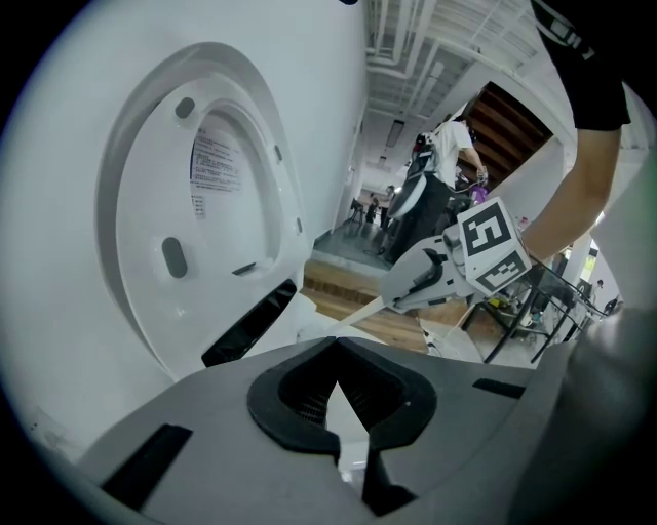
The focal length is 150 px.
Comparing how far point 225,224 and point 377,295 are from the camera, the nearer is point 225,224.
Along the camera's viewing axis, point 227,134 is 21cm out.
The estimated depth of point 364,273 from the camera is 143cm.
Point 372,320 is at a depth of 101cm.
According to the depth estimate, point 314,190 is 107cm from the camera.
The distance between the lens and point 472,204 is 104cm.
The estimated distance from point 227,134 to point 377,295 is 118cm.
